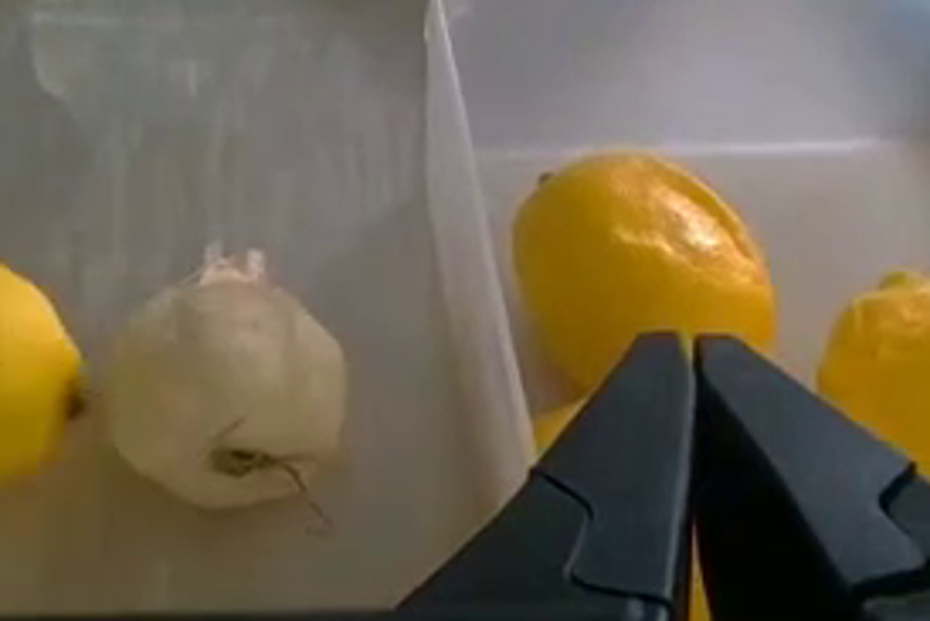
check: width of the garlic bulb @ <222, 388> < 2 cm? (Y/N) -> N
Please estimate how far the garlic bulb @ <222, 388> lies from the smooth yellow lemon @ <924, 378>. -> ~14.6 cm
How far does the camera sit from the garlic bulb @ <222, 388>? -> ~20.9 cm
